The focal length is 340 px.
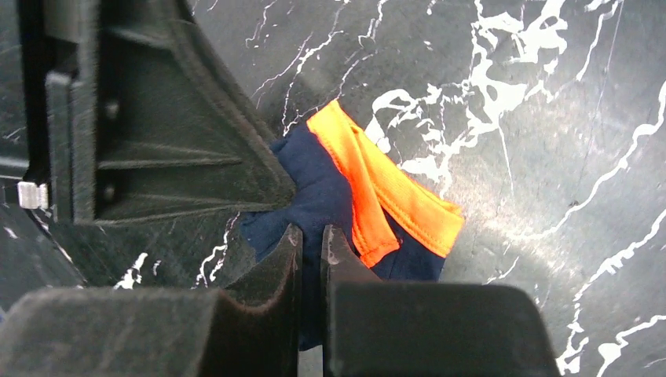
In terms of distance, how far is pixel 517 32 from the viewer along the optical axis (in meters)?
0.17

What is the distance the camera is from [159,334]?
30 mm

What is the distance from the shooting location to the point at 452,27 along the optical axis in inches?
7.01

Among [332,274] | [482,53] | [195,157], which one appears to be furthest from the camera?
[482,53]

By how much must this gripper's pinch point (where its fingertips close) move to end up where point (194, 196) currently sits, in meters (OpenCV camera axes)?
(-0.048, -0.016, -0.014)

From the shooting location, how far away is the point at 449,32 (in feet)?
0.58

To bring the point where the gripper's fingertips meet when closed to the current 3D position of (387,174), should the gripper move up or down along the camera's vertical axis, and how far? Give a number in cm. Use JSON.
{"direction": "up", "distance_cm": 2.6}

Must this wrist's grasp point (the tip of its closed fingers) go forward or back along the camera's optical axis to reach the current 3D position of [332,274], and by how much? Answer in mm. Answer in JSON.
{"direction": "back", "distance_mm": 61}

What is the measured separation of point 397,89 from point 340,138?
0.04m

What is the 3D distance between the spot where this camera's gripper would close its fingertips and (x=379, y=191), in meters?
0.04

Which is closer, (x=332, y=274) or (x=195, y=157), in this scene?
(x=332, y=274)

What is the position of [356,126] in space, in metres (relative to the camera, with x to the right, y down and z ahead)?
(0.012, -0.033, 0.175)

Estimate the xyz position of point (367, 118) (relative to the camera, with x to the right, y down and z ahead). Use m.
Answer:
(0.018, -0.040, 0.184)

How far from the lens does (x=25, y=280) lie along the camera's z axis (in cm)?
23.7

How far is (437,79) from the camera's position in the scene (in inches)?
6.97

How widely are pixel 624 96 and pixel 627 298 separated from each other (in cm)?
9.0

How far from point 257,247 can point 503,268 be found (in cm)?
11.5

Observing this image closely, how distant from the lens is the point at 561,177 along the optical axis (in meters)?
0.16

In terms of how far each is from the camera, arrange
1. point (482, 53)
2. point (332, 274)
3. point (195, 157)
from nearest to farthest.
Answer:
point (332, 274)
point (195, 157)
point (482, 53)

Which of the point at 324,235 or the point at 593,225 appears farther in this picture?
the point at 593,225

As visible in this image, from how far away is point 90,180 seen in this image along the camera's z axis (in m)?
0.10

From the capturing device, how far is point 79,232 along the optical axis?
0.23 meters

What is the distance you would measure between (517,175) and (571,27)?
7.7 cm

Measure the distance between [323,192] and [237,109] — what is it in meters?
0.05

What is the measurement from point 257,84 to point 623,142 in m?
0.19

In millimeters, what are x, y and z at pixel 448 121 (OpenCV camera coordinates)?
(59, -36, 173)

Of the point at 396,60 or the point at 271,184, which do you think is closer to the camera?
the point at 271,184
